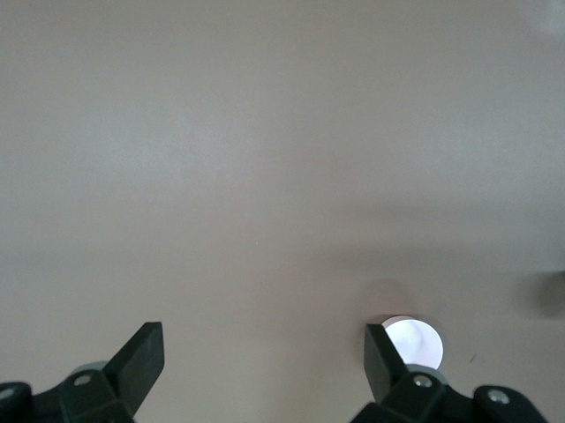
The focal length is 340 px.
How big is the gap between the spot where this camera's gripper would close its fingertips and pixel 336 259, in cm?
46.4

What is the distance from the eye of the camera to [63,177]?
0.61 metres

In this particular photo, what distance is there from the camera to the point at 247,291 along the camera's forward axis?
2.053 ft

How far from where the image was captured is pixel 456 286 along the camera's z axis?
2.029 feet

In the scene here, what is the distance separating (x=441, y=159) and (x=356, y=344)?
369mm

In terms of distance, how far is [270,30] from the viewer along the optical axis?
0.57 meters

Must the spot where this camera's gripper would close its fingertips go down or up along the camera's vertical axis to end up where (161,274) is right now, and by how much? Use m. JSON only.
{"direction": "down", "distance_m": 0.046}

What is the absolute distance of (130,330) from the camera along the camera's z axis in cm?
63.7

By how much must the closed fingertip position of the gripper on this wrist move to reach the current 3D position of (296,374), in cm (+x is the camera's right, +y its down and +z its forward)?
(3.1, 23.8, 47.8)

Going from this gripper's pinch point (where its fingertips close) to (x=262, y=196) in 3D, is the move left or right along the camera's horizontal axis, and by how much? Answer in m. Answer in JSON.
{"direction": "left", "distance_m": 0.030}

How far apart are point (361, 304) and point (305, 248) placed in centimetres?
14.7

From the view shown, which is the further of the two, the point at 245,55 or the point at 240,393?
the point at 240,393

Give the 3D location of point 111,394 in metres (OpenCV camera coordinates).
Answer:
(-0.050, 0.052, 0.098)

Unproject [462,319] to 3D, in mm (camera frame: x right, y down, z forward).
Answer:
(326, 192, 625)

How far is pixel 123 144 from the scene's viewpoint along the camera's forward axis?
599 mm

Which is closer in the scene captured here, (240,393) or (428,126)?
(428,126)

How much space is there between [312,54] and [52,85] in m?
0.45

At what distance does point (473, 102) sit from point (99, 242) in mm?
706

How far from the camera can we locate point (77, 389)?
3.92 inches

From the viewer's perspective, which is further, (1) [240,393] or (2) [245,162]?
(1) [240,393]

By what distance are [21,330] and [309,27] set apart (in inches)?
30.01

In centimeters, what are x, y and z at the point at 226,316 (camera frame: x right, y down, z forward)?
(-10.9, 18.8, 63.2)

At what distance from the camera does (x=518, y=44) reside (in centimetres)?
57.0

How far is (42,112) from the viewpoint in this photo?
0.59m

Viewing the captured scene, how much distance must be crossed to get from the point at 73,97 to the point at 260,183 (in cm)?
35.9
